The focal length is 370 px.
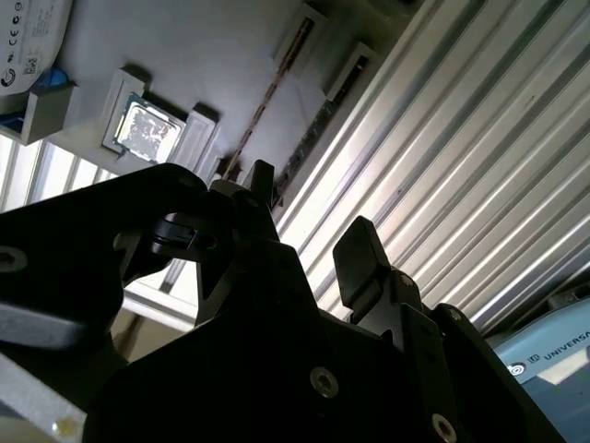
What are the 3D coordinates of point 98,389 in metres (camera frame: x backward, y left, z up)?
(-0.060, 0.033, -0.028)

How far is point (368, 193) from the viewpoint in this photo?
27.3 centimetres

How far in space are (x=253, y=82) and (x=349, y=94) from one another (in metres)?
0.061

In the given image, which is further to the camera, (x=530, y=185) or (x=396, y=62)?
(x=530, y=185)

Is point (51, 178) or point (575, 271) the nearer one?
point (51, 178)

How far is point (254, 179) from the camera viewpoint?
134 mm

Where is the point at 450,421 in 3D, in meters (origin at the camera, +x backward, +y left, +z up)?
(-0.066, -0.029, -0.037)

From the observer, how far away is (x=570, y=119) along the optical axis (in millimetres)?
246

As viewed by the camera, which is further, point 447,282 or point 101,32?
point 447,282

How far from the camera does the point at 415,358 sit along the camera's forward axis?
0.079m

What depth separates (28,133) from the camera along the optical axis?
0.205m

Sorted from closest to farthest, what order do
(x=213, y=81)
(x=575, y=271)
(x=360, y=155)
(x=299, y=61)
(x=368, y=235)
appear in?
(x=368, y=235), (x=299, y=61), (x=213, y=81), (x=360, y=155), (x=575, y=271)

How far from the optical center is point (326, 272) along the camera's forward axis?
0.309 meters

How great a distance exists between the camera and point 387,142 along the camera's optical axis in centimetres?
25.4

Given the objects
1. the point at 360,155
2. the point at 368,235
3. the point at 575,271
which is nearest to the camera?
the point at 368,235

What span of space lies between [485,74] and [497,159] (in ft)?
0.202

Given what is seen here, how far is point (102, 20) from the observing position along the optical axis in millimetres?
210

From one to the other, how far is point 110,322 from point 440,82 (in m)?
0.237

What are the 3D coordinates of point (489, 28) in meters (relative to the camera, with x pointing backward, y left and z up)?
(-0.219, -0.118, 0.117)

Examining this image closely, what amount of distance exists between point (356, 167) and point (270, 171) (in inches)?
5.30

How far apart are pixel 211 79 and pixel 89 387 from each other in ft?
0.667

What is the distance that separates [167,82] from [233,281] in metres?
0.183

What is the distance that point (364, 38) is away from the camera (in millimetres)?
216
